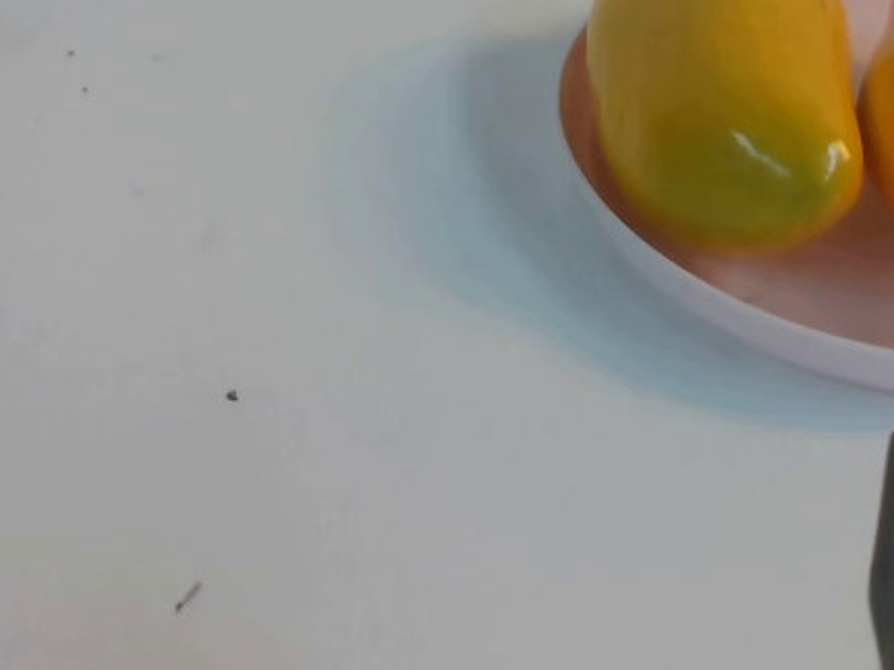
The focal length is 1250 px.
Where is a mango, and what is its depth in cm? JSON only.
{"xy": [720, 54], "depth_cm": 28.2}
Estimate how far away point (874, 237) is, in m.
0.312
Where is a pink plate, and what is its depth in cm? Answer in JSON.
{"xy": [853, 308], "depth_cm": 29.4}
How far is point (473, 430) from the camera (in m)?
0.276
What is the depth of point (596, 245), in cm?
31.8
